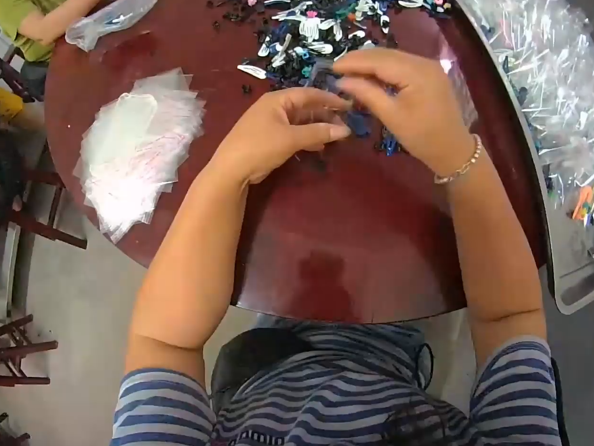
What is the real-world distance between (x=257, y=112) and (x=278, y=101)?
0.023m

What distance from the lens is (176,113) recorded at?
1.177ft

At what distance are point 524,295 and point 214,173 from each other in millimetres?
340

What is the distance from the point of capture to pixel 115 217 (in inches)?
13.21

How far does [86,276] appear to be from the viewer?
42.84 inches

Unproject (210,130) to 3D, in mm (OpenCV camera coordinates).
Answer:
(-112, -119, 356)

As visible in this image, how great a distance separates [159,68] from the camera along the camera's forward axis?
0.393 meters

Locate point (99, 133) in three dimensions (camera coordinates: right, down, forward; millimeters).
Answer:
(-295, -132, 351)

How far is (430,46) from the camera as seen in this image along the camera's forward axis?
423 mm

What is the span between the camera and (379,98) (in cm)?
20.8

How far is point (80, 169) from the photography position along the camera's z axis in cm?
35.2

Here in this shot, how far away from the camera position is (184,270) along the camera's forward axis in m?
0.267

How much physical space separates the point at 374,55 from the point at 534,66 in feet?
1.219

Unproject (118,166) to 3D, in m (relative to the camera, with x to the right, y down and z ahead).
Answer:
(-0.243, -0.076, 0.342)

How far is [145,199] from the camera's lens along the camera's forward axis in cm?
33.9
